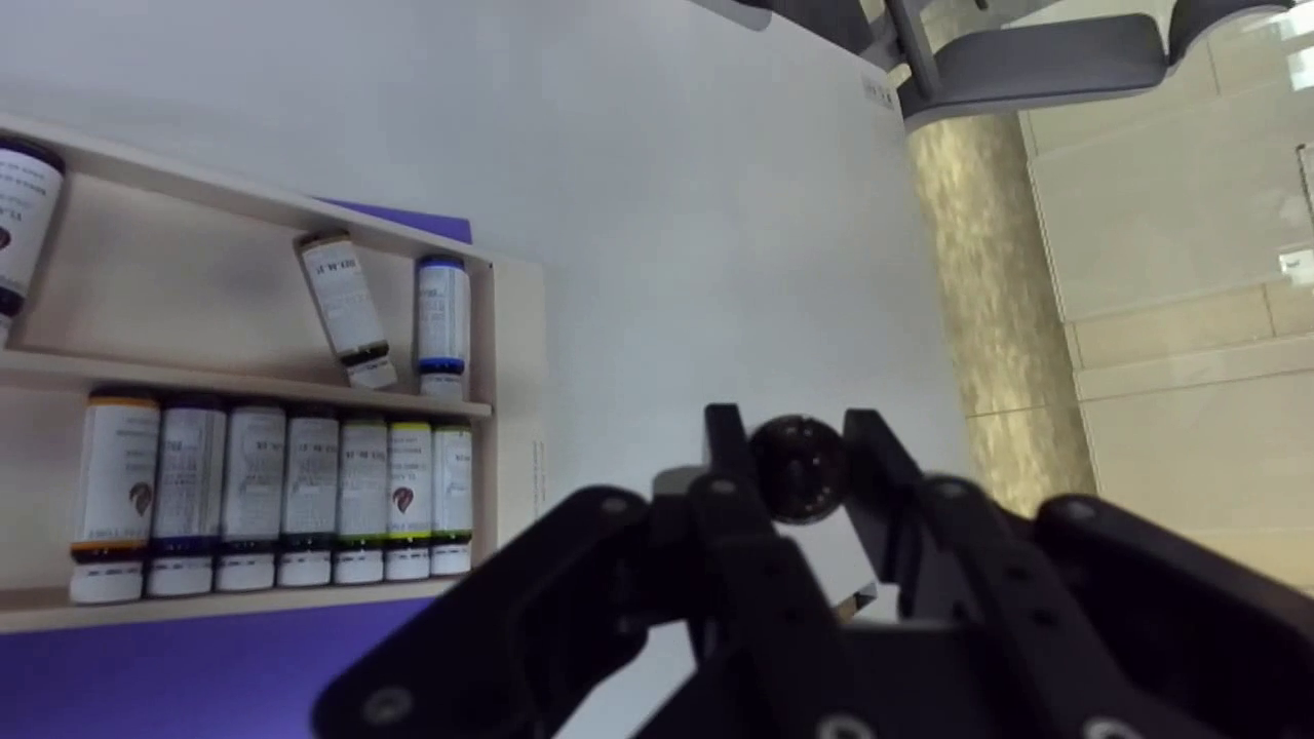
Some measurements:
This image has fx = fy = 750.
(1) Which half of the picture (right or left) would you mask so that the labelled bottle at [120, 427] disappears?
(1) right
(2) left
Solution: 2
(2) If the labelled bottle at [120, 427] is the target, which direction of camera turn would worsen the aim, right or left?
(1) right
(2) left
Solution: 1
